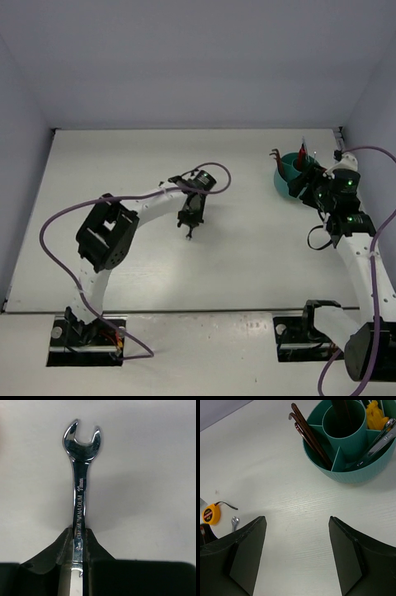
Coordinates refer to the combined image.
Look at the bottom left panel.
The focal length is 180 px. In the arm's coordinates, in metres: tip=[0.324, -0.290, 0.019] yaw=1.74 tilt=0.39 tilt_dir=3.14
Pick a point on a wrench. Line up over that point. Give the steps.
Wrench: at (80, 486)
Going straight down, the gripper lands at: (77, 532)
Offset right in the picture ~ 0.003 m
Offset up in the picture ~ 0.042 m
Picture right, in the arm's axes = (cos(yaw), sin(yaw)) = (cos(1.74), sin(1.74)) = (-0.168, 0.986)
Picture up, in the arm's axes = (-sin(yaw), cos(yaw)) = (-0.986, -0.168)
Move = offset right * picture right + offset up * picture up = 0.003 * (-0.168, 0.986) + 0.042 * (-0.986, -0.168) = (-0.042, -0.004) m
Target = tip + move = (0.324, -0.290) + (-0.042, -0.004) = (0.282, -0.294) m
Distance to move = sqrt((-0.042)**2 + (-0.004)**2) = 0.042 m
Lined up already (within 0.02 m)? 0.042 >= 0.02, so no
